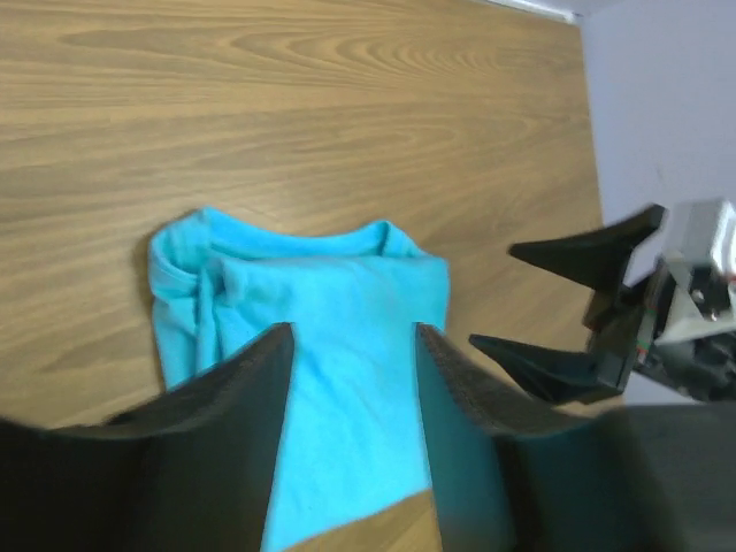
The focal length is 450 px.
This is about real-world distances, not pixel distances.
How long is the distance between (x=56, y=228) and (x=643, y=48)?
0.763m

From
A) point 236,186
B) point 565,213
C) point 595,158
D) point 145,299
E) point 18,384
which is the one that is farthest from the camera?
point 595,158

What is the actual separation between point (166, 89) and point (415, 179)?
0.223 meters

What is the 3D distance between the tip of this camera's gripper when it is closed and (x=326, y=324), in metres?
0.173

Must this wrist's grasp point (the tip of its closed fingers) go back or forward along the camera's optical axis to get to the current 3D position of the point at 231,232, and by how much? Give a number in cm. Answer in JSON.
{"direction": "forward", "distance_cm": 13.9}

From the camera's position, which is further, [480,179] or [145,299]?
[480,179]

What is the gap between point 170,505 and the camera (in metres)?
0.061

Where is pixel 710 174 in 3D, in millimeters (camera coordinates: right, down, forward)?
(482, -154, 633)

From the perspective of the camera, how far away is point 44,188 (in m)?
0.225

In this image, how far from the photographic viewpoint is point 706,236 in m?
0.226

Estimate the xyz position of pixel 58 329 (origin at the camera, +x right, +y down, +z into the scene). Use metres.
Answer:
(-0.161, 0.024, 0.229)

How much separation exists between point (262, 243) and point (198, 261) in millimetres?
50

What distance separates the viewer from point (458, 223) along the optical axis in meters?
0.458

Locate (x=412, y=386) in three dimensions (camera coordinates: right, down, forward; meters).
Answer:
(0.035, 0.090, 0.388)

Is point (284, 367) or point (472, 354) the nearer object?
point (284, 367)

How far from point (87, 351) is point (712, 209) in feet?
1.112

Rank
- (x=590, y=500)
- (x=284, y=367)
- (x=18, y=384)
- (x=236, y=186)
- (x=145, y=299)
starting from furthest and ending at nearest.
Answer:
1. (x=236, y=186)
2. (x=145, y=299)
3. (x=18, y=384)
4. (x=284, y=367)
5. (x=590, y=500)

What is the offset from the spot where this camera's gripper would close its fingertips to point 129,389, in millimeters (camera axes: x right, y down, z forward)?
(-131, 44, 102)

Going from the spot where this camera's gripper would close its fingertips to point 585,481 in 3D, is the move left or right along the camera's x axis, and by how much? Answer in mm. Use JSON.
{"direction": "right", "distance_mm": 25}

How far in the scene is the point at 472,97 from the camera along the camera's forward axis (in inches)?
18.75

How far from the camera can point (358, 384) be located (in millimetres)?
342

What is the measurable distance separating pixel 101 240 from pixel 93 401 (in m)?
0.087

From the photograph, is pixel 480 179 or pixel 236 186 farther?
pixel 480 179

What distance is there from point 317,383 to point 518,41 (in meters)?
0.480

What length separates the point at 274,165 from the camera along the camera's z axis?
1.035 feet

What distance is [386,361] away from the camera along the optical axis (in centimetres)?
36.3

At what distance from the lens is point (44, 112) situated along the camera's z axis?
22.6cm
